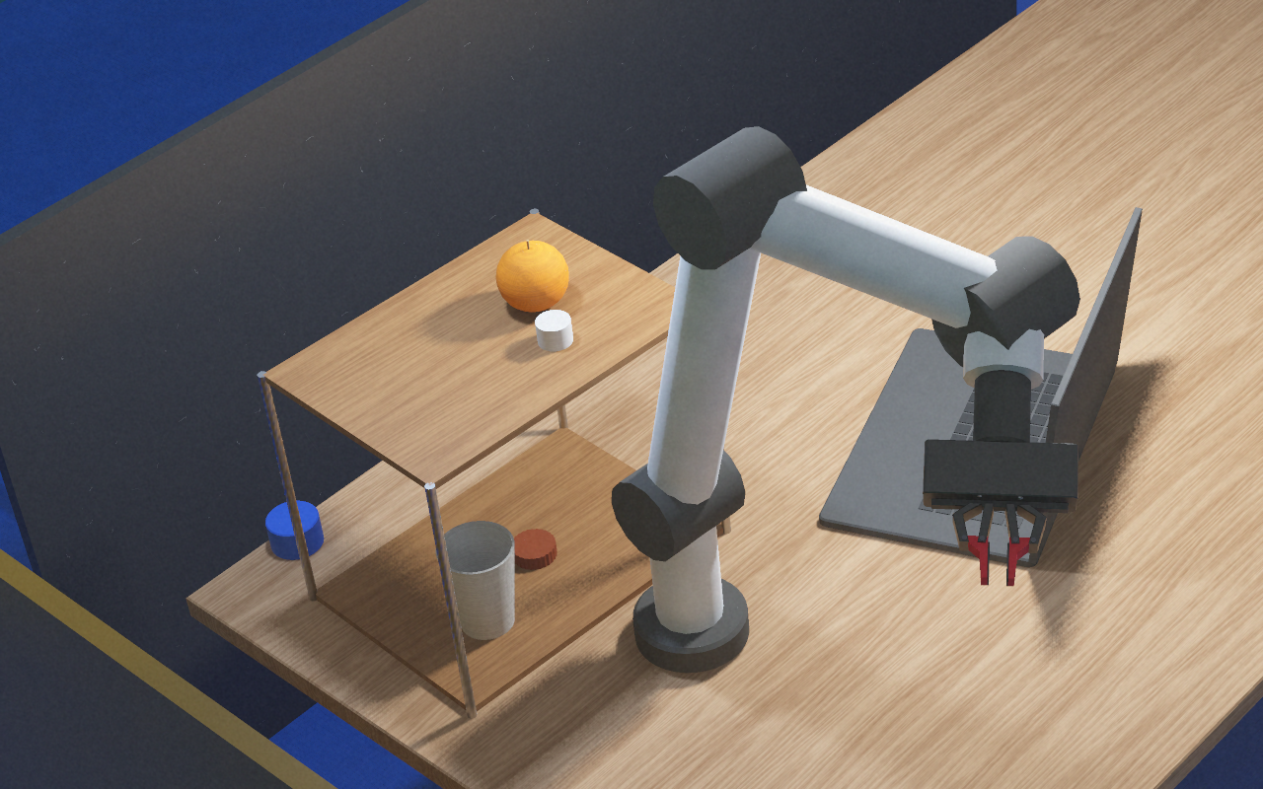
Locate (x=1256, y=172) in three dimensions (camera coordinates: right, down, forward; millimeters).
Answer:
(783, -279, 3111)

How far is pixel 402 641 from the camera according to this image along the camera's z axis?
8.440ft

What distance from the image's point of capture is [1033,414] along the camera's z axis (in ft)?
9.056

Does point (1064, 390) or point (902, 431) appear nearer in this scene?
point (1064, 390)

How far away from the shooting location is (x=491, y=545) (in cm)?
256.3

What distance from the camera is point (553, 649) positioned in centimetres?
254.4

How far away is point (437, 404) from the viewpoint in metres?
2.397

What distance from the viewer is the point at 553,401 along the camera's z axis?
2.385m

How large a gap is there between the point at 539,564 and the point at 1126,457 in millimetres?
652

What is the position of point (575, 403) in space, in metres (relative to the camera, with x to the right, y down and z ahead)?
(-0.064, 0.011, 2.869)

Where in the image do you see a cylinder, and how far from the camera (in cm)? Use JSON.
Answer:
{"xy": [285, 532], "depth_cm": 268.1}

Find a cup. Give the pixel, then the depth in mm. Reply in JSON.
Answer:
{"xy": [482, 577], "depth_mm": 2495}

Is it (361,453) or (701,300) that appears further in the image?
(361,453)

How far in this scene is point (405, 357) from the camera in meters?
2.461

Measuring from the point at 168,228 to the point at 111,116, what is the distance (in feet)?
6.144

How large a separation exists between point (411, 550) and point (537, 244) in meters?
0.405

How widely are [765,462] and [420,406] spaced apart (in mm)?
508

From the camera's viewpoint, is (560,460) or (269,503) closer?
(560,460)

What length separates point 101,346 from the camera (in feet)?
9.356
